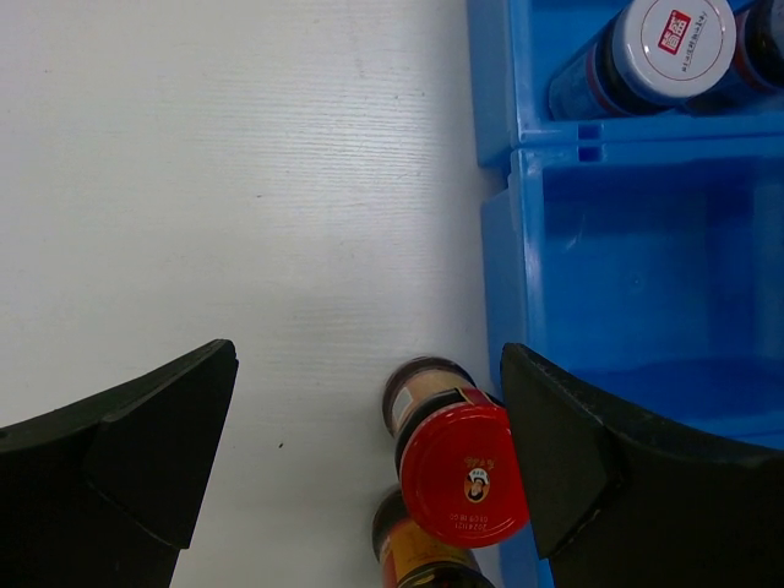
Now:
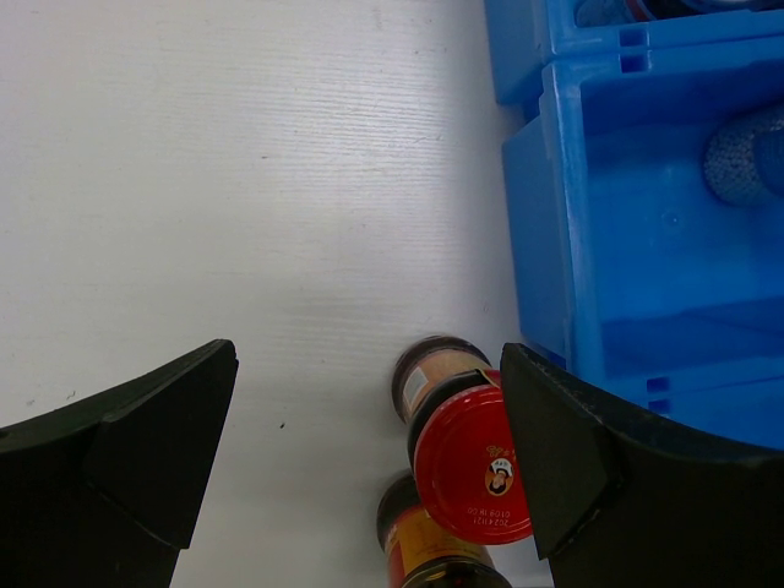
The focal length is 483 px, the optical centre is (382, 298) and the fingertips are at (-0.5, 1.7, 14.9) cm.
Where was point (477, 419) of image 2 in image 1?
[456, 432]
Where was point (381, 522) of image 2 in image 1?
[376, 534]
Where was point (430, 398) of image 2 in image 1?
[414, 415]
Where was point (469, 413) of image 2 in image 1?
[450, 427]
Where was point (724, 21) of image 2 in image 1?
[669, 123]
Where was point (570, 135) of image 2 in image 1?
[531, 212]
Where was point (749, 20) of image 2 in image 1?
[690, 123]
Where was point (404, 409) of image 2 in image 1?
[393, 426]
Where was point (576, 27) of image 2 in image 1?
[540, 120]
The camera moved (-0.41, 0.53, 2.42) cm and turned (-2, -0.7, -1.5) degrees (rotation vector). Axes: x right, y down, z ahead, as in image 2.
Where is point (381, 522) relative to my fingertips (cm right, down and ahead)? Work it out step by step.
In image 1: (376, 534)
Lens distortion: small
Corrected for the turn = (376, 534) rotated by (2, 0.7, 1.5) degrees = (376, 513)
Disparity in y = 513 − 522 = -9 px, too small to triangulate
Estimated depth ≈ 30.6 cm
Right of the camera = (x − centre x) × depth ÷ focal length = (381 − 382) × 30.6 ÷ 483 = -0.1 cm
Down from the camera = (y − centre y) × depth ÷ focal length = (522 − 298) × 30.6 ÷ 483 = 14.2 cm
Offset = (right, down, depth) − fingertips = (-0.1, 14.2, 30.6) − (-0.5, 1.7, 14.9) = (0.4, 12.5, 15.7) cm
Between the fingers? no
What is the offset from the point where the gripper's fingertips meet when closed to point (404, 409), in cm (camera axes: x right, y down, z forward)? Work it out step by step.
In image 1: (393, 426)
Lens distortion: small
Corrected for the turn = (393, 426) rotated by (2, 0.7, 1.5) degrees = (396, 408)
Disparity in x = 396 − 404 = -8 px, too small to triangulate
Estimated depth ≈ 26.5 cm
Right of the camera = (x − centre x) × depth ÷ focal length = (404 − 382) × 26.5 ÷ 483 = 1.2 cm
Down from the camera = (y − centre y) × depth ÷ focal length = (409 − 298) × 26.5 ÷ 483 = 6.1 cm
Offset = (right, down, depth) − fingertips = (1.2, 6.1, 26.5) − (-0.5, 1.7, 14.9) = (1.7, 4.4, 11.6) cm
Between the fingers? no
